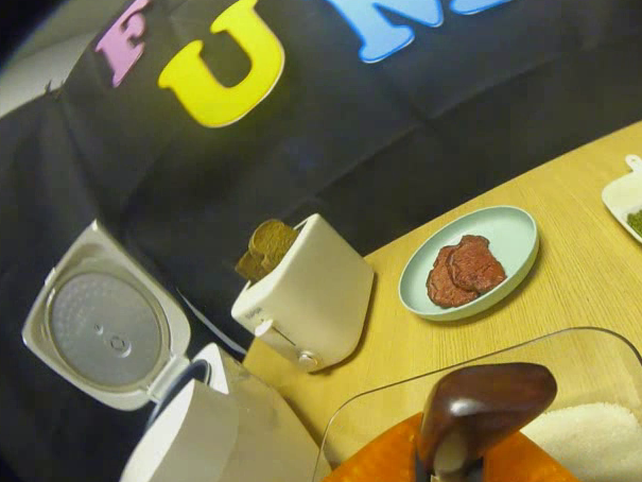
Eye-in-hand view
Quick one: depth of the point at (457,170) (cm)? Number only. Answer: 64.0
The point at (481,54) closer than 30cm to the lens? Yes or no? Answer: No
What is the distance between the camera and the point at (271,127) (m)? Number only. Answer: 0.743
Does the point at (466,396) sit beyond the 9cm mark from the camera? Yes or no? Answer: No
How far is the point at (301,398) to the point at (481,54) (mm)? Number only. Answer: 740
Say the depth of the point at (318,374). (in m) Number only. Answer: 0.495
